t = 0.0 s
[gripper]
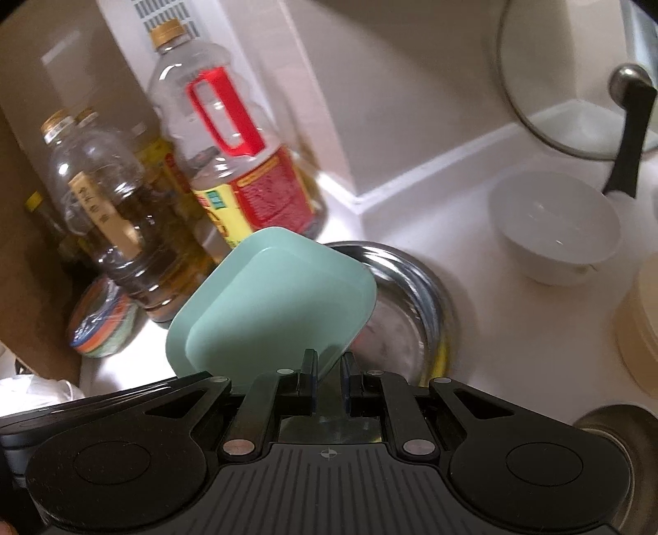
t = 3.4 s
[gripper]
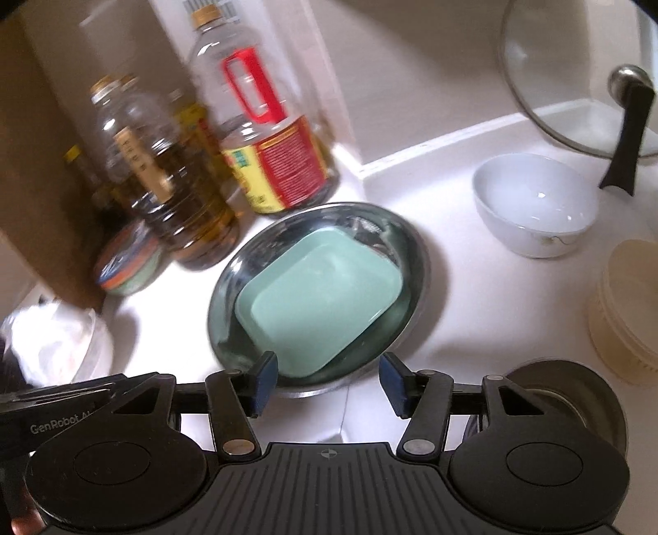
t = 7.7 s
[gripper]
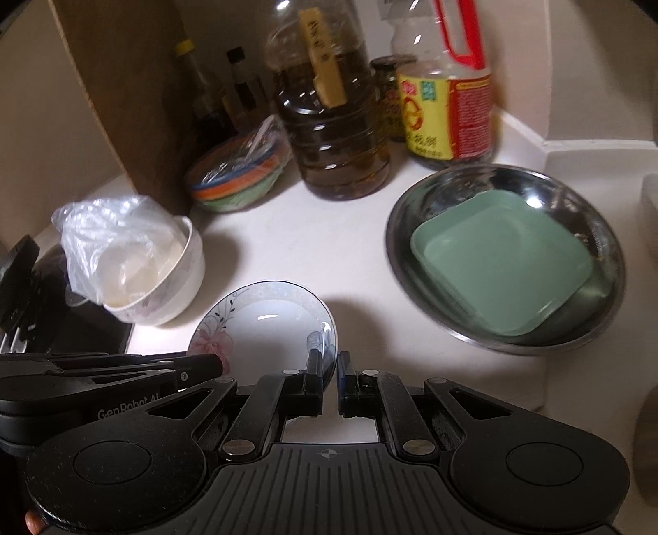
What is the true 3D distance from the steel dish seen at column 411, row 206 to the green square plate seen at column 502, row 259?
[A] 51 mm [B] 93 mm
B
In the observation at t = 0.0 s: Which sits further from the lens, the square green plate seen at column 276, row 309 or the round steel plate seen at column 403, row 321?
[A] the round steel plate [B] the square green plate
A
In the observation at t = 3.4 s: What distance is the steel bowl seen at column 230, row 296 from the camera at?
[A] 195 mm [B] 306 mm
B
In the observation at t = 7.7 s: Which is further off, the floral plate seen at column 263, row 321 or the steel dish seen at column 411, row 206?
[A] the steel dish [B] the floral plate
A
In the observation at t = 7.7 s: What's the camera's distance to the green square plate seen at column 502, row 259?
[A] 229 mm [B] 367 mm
A
